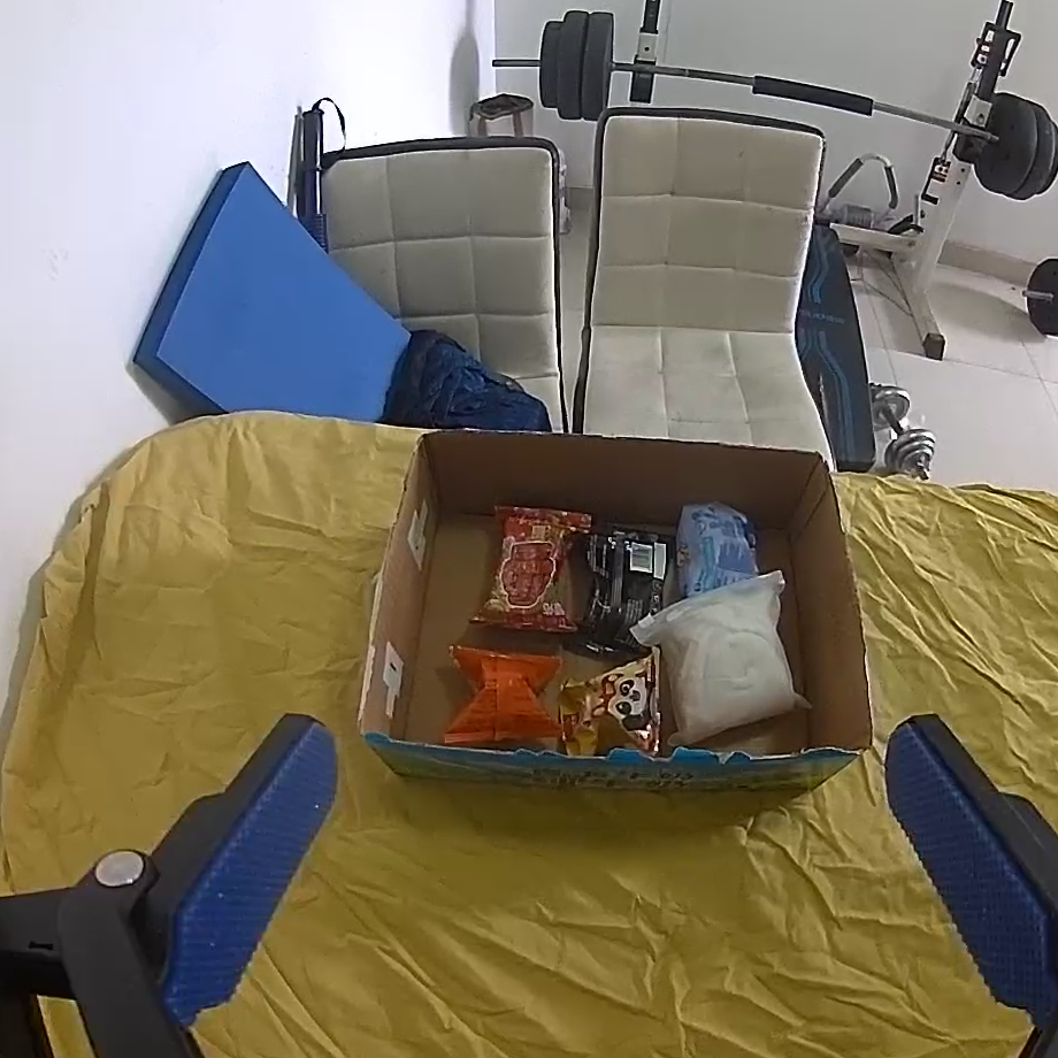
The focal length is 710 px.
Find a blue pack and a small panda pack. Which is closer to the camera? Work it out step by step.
Blue pack: pixel (714, 543), depth ≈ 56.6 cm
Small panda pack: pixel (618, 712), depth ≈ 46.9 cm
Comparison: 46.9 < 56.6
Closer: small panda pack
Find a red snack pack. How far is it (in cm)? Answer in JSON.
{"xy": [530, 565], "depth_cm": 55.6}
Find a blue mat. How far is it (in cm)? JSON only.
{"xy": [257, 335], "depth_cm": 74.5}
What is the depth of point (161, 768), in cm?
45.3
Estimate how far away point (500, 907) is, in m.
0.43
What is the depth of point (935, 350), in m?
1.95
